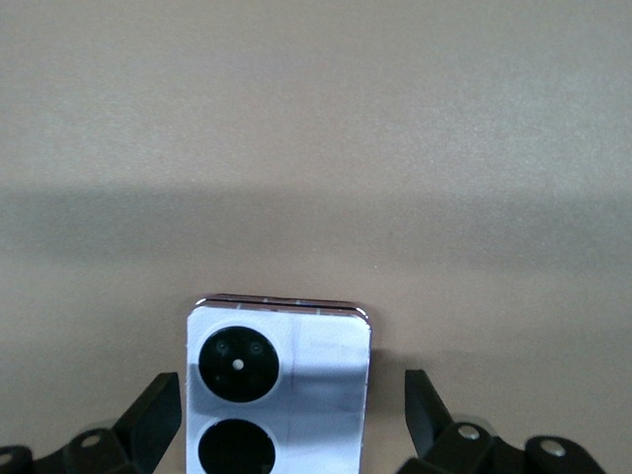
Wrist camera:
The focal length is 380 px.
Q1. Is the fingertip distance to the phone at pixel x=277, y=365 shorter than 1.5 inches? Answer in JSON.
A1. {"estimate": true}

